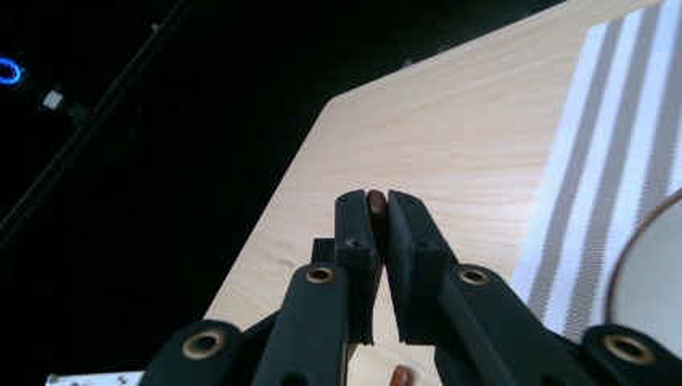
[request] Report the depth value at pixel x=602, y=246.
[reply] approx. 20.3 cm
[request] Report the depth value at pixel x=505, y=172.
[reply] approx. 28.5 cm
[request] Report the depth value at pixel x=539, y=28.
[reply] approx. 35.1 cm
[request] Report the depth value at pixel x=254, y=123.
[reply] approx. 124.7 cm
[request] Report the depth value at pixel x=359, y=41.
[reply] approx. 142.2 cm
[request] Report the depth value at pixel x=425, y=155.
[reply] approx. 38.0 cm
